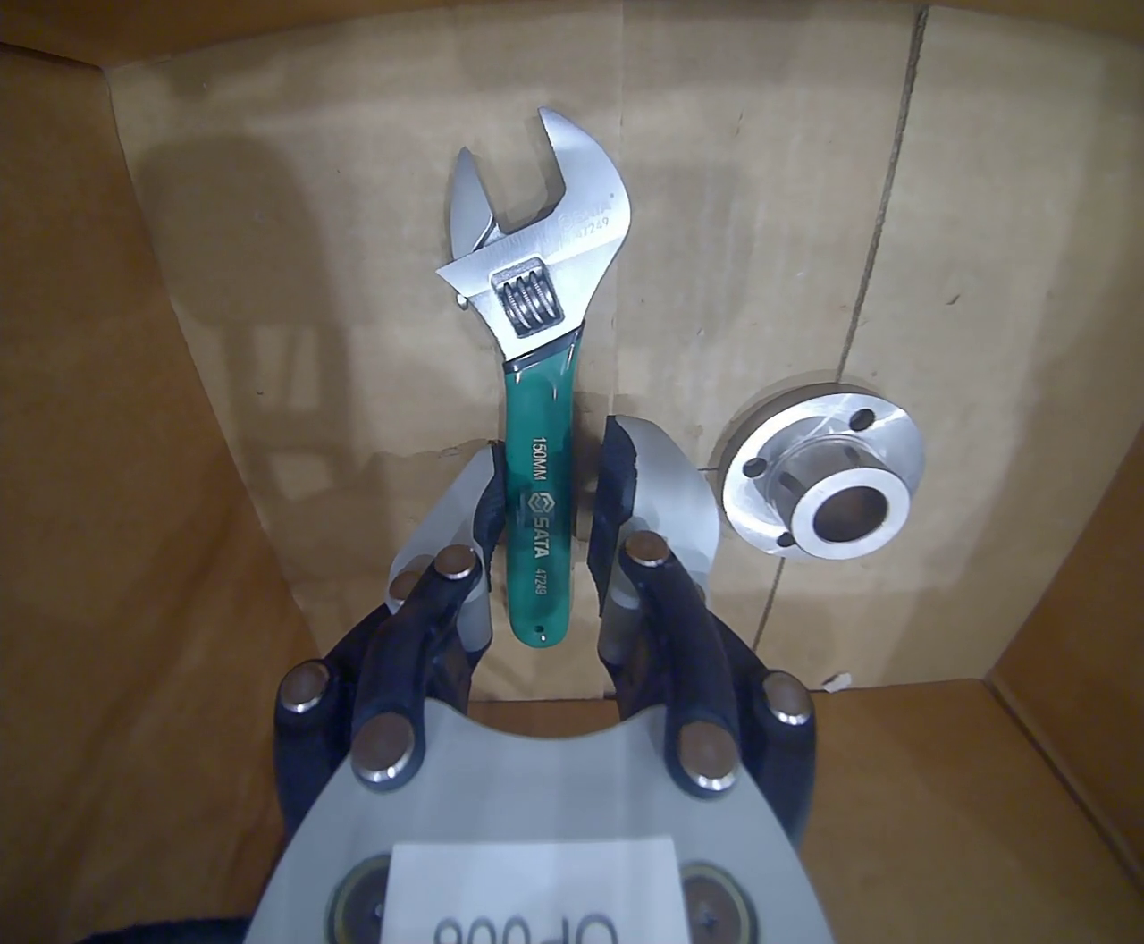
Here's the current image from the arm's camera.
**Between the adjustable wrench near 538,295 and the metal flange near 823,484, what's the distance, in millimetres?**
82 millimeters

**Not the length, the width: how wide is the metal flange near 823,484, in millimetres?**
55 millimeters

